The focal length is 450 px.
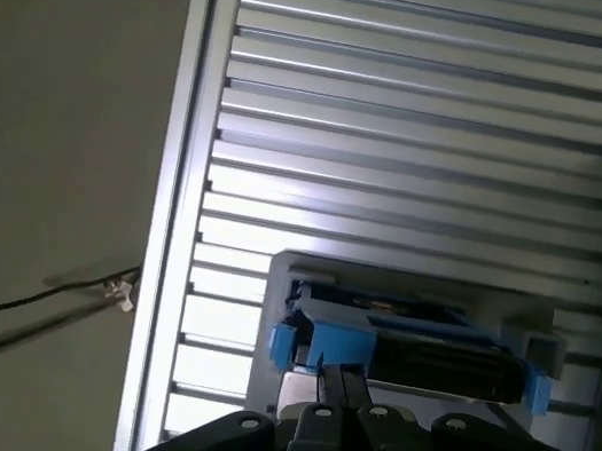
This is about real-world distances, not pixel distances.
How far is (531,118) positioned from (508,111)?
0.060 ft

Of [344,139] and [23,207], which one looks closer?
[344,139]

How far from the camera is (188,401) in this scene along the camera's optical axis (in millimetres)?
345

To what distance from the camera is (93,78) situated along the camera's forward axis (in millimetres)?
1167

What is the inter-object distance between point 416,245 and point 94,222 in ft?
3.365

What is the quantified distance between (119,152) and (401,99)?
982 mm

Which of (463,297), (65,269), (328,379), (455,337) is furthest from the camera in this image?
(65,269)

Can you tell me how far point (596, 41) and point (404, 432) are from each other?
0.361m

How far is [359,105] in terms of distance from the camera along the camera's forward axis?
0.343 meters

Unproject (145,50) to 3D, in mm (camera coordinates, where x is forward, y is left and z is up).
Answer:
(1160, 397, 445)

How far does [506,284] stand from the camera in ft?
1.108

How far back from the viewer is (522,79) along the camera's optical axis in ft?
1.111

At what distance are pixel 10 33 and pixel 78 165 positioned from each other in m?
0.386

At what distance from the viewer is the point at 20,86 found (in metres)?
1.178

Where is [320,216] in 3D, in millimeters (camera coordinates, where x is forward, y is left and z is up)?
(343, -15, 6)

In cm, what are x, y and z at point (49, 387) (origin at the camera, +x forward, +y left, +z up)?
(115.9, 65.8, -42.5)

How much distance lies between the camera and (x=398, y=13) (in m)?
0.343

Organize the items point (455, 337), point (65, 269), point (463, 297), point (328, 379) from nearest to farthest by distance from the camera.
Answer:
1. point (328, 379)
2. point (455, 337)
3. point (463, 297)
4. point (65, 269)

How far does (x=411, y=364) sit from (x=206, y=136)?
0.773 feet

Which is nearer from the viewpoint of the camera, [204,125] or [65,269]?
[204,125]

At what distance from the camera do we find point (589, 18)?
33.7 centimetres

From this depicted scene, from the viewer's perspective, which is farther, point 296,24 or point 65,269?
point 65,269

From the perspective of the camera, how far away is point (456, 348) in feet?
0.628
